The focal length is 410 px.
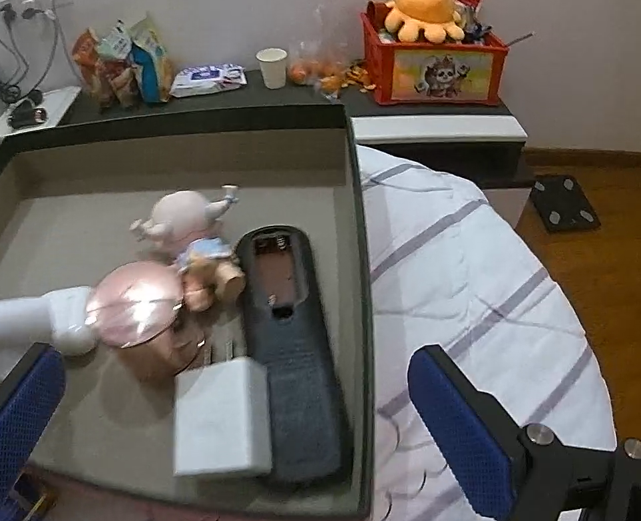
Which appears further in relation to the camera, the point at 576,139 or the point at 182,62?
the point at 576,139

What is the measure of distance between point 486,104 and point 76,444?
1.063m

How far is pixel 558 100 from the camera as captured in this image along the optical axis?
118.4 cm

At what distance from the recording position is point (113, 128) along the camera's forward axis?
0.263m

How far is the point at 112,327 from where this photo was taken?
0.161 m

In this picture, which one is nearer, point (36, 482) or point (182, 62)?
point (36, 482)

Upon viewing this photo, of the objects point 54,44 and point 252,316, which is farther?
point 54,44

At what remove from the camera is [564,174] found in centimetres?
135.9

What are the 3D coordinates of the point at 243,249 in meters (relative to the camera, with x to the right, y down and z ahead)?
(-0.045, -0.006, 0.238)

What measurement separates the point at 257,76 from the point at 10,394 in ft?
3.591

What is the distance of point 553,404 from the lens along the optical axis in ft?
0.621

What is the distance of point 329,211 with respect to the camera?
10.78 inches

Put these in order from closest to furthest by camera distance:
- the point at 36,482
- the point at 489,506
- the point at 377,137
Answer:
1. the point at 489,506
2. the point at 36,482
3. the point at 377,137

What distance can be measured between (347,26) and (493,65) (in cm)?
39.8

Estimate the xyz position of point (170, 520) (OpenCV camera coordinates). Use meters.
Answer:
(-0.063, 0.126, 0.158)

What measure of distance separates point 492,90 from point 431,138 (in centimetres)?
24.3

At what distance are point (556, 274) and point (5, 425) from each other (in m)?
1.306

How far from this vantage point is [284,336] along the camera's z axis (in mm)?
202

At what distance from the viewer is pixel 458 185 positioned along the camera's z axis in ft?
0.974

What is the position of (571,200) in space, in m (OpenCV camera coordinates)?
(0.923, -0.189, 1.275)

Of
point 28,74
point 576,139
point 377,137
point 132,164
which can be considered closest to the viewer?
point 132,164

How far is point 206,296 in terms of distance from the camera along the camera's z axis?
0.218 metres

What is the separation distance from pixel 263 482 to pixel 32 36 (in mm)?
1270
